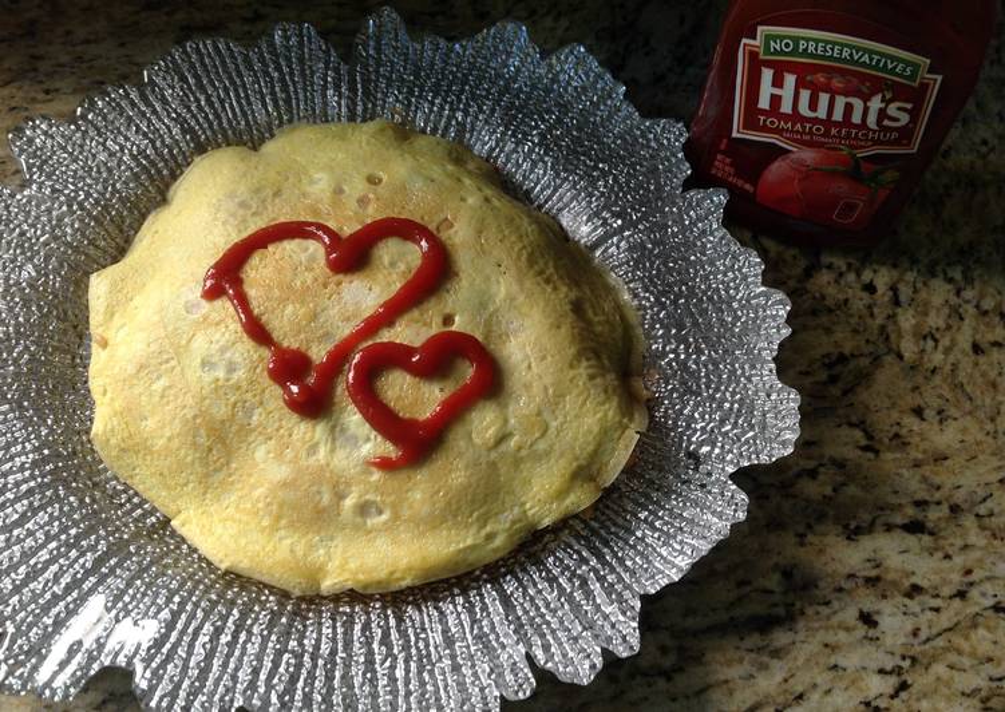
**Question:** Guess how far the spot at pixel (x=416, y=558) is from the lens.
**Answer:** Looks like 537 mm.

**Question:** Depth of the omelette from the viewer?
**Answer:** Roughly 538 mm.

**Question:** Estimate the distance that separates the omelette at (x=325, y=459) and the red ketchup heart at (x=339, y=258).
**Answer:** Roughly 74 mm.

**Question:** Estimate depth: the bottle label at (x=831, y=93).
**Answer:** It's roughly 578 mm from the lens.

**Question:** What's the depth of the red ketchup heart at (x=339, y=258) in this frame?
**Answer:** Roughly 548 mm from the viewpoint.

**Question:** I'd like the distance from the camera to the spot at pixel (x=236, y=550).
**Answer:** Around 540 mm.

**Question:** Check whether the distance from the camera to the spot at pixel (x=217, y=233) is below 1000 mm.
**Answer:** Yes

